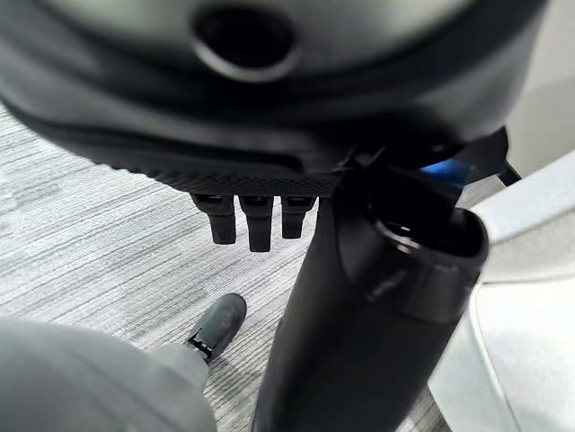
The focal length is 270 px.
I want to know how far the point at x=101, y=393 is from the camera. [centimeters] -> 17.7 centimeters.
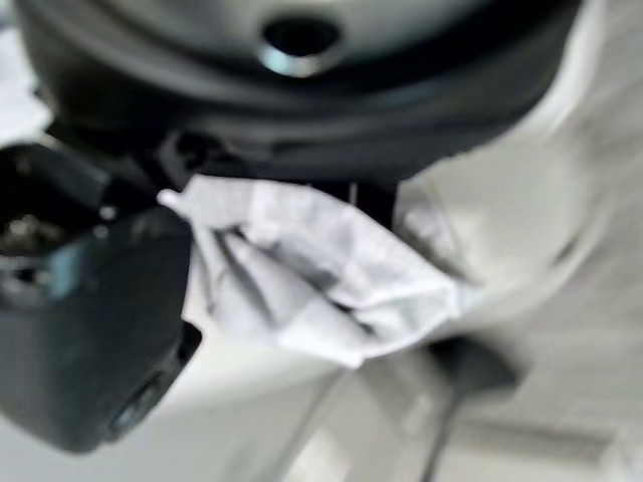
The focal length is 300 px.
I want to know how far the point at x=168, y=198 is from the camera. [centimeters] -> 8.1 centimeters.
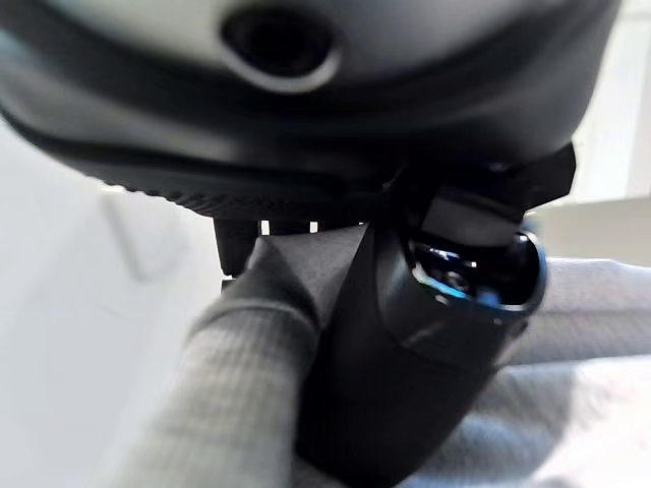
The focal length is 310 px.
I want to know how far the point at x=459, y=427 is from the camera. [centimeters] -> 9.2 centimeters.
